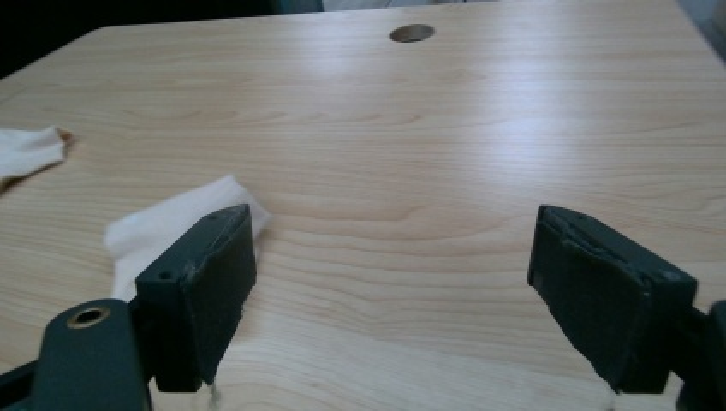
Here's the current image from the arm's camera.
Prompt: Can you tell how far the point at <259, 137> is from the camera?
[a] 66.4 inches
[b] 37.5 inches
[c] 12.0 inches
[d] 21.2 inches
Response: [c]

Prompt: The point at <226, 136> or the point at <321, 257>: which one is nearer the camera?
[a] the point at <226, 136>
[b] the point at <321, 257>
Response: [b]

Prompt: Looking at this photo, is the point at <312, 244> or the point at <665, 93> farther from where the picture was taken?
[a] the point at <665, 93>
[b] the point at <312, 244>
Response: [a]

